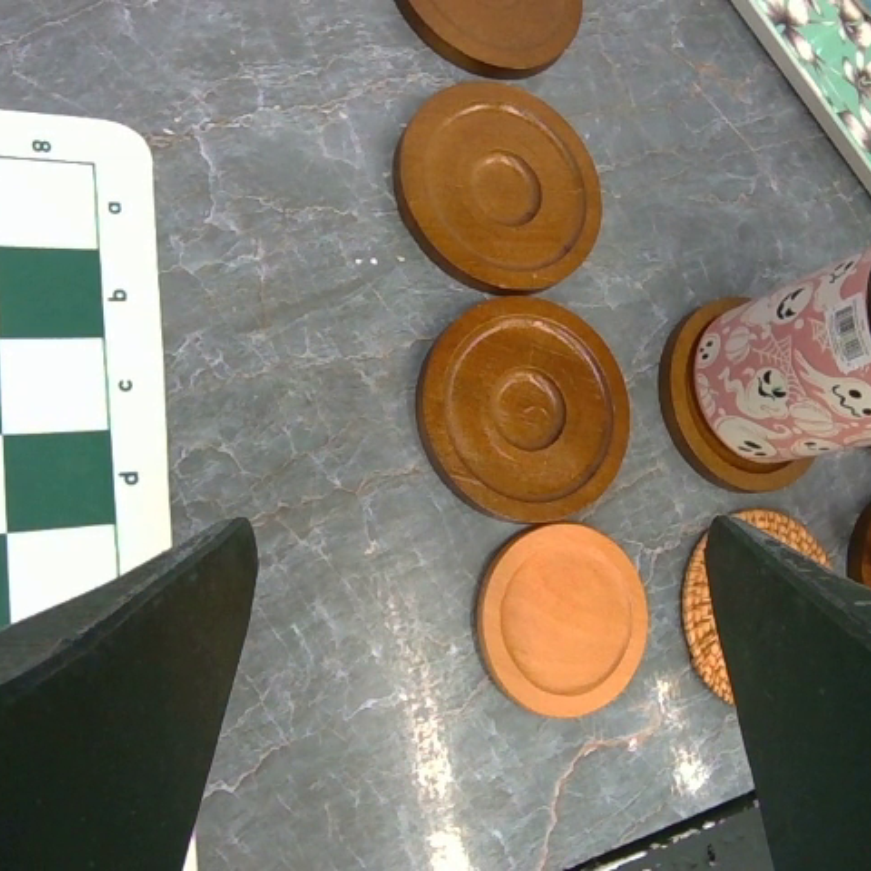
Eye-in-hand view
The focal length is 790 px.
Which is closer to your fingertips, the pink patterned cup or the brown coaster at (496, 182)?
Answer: pink patterned cup
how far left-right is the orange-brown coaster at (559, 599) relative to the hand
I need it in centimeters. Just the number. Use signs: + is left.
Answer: -3.5
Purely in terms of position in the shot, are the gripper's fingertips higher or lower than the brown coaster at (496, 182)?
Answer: lower
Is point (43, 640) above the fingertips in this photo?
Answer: no
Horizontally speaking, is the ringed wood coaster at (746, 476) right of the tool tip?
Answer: yes
